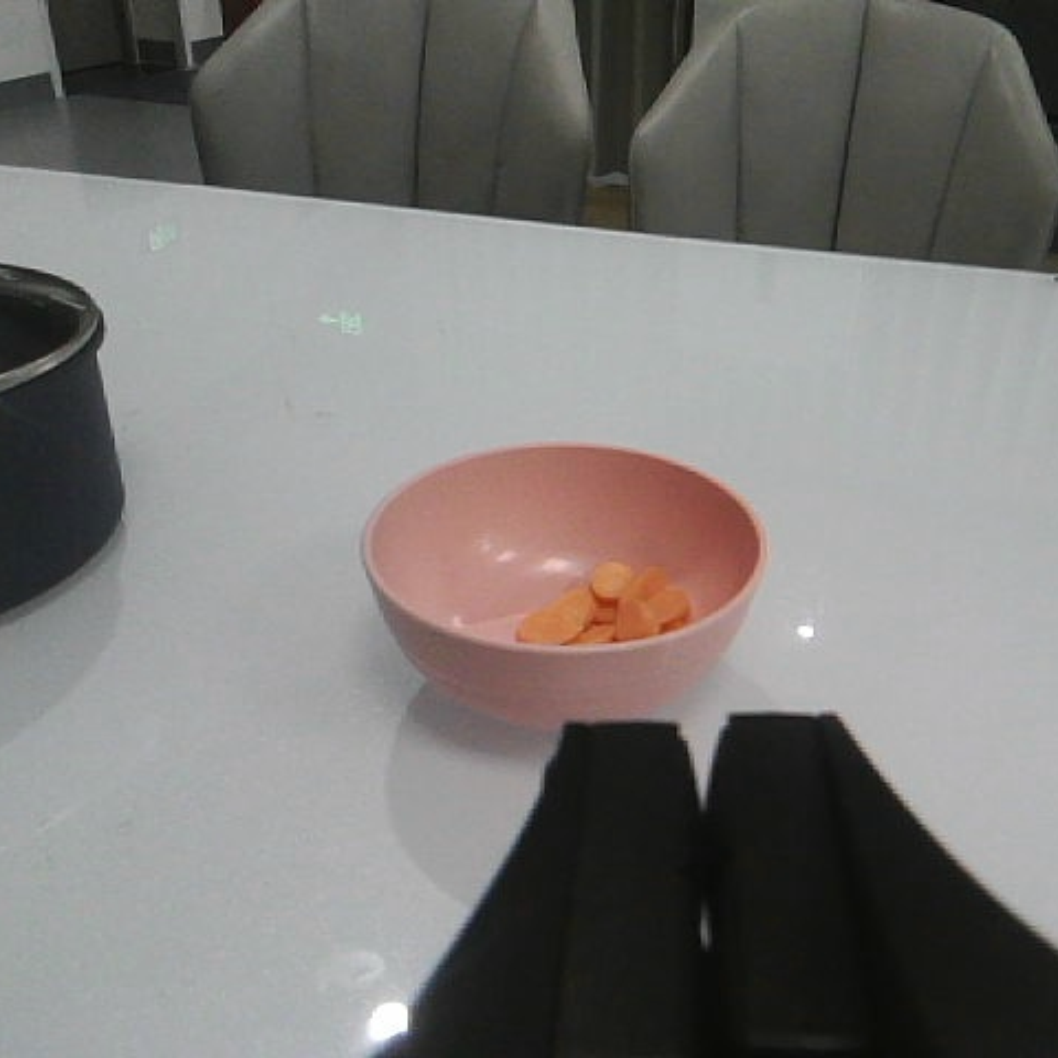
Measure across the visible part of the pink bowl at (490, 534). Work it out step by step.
True size ≈ 12.9 cm
Edges: (379, 605), (762, 559)
Size in the image = √((762 - 379)² + (605 - 559)²) = 386 px
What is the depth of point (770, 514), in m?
0.50
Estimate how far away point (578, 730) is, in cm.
11.1
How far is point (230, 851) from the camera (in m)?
0.31
